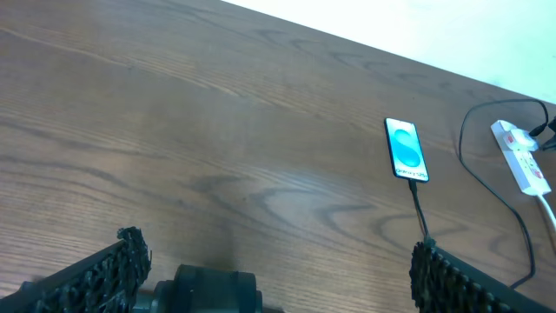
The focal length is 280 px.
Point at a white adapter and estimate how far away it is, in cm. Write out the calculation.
Location: (516, 143)
Edge pixels: (507, 122), (542, 194)
Size in pixels = sqrt((542 - 507)**2 + (194 - 122)**2) = 80 px
Physical size ~ 19.2 cm
Depth = focal length * physical size / size in pixels = 280 * 19.2 / 80 = 67.2 cm
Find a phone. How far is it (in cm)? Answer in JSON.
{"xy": [404, 144], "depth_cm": 60.3}
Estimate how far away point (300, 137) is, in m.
0.552
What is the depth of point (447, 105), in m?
0.747
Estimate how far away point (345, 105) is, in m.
0.640
